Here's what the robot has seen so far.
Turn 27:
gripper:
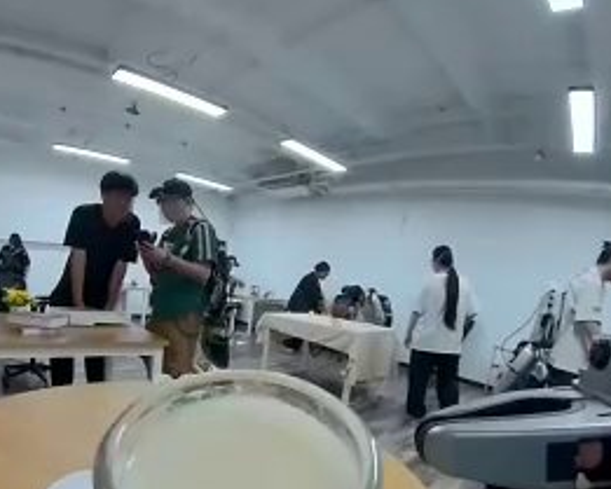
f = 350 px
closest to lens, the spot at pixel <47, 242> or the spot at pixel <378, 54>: The spot at pixel <378, 54>
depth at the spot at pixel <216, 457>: 0.06 metres
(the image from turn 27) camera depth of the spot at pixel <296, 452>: 0.06 metres
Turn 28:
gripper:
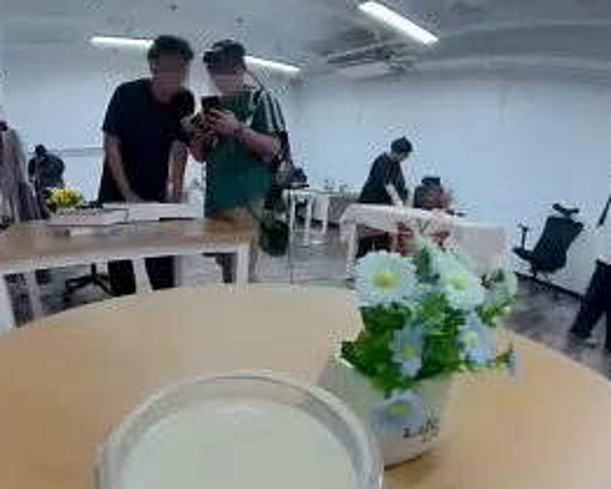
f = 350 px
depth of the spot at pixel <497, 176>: 4.92 metres
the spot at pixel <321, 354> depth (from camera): 0.45 metres
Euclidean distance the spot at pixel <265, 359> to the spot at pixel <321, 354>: 0.08 metres
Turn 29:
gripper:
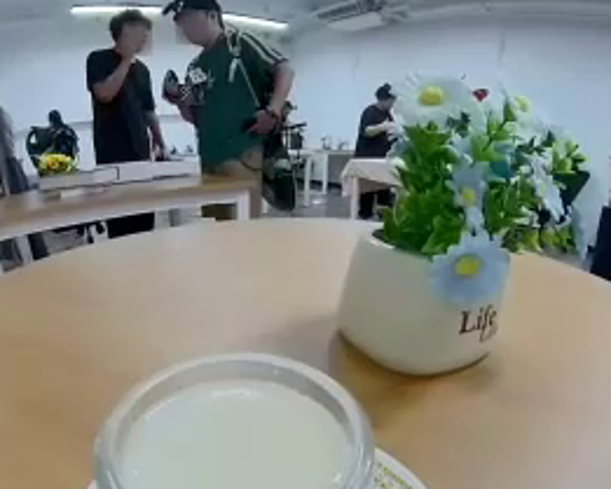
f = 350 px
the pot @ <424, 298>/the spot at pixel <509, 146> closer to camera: The spot at pixel <509, 146>
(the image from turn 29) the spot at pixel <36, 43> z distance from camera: 4.44 metres
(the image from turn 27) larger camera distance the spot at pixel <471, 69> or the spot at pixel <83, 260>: The spot at pixel <471, 69>
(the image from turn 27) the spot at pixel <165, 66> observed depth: 4.13 metres
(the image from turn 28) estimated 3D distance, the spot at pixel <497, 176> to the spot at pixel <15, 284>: 5.70 metres
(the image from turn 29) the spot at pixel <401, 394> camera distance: 0.20 metres
